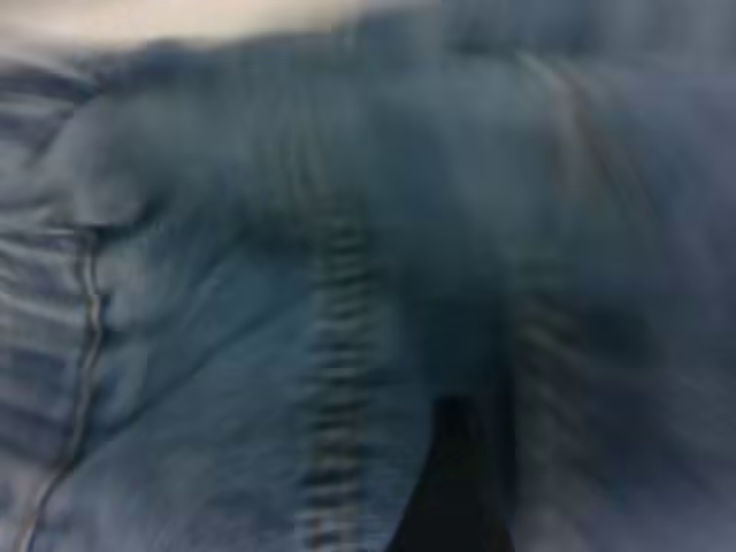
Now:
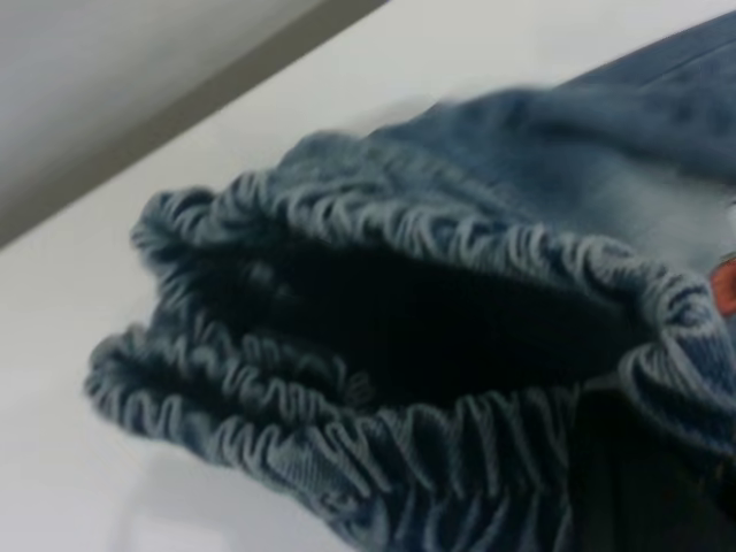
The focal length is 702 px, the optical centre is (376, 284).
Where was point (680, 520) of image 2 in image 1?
on the gripper
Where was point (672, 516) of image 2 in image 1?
on the gripper
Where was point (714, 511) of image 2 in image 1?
on the gripper
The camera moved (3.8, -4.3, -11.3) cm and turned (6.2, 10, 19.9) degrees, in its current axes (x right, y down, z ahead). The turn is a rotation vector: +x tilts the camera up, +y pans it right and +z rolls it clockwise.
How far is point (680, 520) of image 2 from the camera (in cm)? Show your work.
In image 1: it moves with the camera, so can't triangulate
Estimated depth ≈ 8.8 cm
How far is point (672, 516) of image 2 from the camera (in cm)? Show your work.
In image 1: it moves with the camera, so can't triangulate
Estimated depth ≈ 8.8 cm
